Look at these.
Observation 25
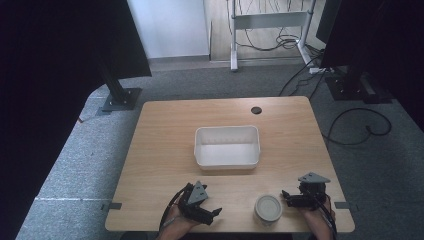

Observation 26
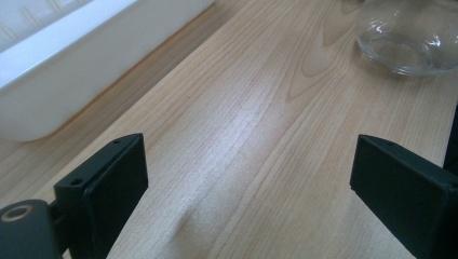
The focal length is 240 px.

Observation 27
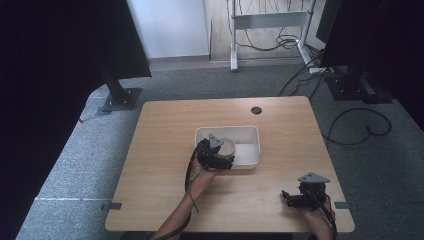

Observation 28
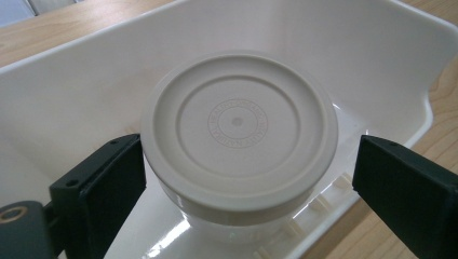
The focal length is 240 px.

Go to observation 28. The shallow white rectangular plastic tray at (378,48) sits 158 mm from the camera.
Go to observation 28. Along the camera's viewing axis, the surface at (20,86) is 116 mm out.
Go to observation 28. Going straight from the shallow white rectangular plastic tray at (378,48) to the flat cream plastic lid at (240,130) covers 128 mm.
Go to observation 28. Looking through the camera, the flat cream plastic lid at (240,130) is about 96 mm away.
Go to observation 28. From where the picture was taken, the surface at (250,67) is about 110 mm away.
